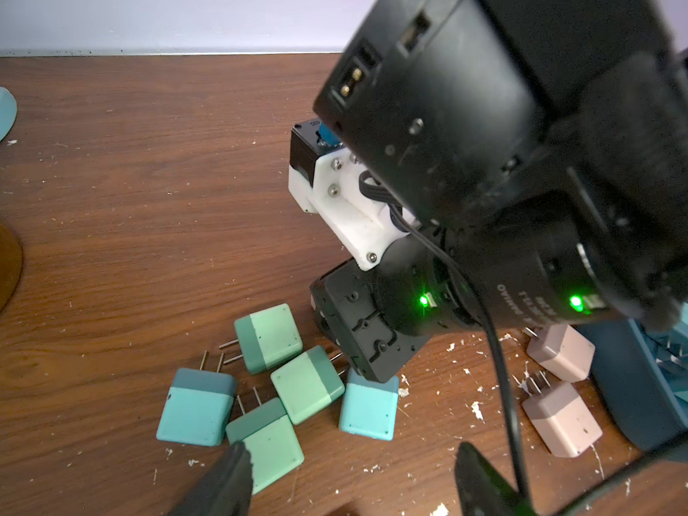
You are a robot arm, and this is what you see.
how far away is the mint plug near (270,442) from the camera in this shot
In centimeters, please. 19.3 centimeters
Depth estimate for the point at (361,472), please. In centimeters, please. 21.3 centimeters
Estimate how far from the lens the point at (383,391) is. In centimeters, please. 21.8 centimeters
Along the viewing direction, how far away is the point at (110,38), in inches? 16.0 inches
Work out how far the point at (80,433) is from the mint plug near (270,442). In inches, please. 5.4 inches
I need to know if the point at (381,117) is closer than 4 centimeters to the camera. no
